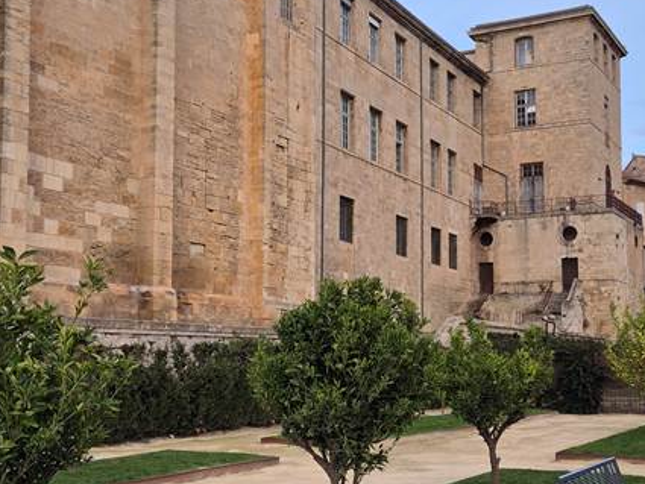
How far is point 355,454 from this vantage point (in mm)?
7313

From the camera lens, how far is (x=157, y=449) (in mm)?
16755

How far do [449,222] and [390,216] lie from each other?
6.73m

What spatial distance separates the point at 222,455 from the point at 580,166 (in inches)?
1442

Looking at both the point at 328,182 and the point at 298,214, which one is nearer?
the point at 298,214

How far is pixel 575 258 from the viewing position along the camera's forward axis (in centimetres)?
4442

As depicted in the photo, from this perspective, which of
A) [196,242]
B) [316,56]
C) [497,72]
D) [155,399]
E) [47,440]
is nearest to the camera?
[47,440]

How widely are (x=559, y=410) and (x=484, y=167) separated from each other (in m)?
22.1

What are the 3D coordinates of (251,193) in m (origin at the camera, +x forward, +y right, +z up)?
(25.81, -2.01, 1.36)

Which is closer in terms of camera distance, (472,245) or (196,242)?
(196,242)

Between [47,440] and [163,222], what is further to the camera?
[163,222]

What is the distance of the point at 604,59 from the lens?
50.8 metres

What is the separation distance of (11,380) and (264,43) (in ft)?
76.4

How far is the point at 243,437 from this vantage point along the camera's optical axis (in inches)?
782

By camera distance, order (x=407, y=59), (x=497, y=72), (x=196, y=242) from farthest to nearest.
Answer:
(x=497, y=72), (x=407, y=59), (x=196, y=242)

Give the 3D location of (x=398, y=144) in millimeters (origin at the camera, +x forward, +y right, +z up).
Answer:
(39780, 3288, 4198)

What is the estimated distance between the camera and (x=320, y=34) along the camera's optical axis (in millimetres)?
33128

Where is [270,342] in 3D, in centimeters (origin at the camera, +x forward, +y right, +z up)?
(809, -46, -89)

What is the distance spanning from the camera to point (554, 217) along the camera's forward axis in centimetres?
4513

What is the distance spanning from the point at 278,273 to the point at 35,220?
8.12m

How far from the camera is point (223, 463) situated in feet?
45.5

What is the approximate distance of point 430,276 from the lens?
136 feet

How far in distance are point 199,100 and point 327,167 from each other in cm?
974
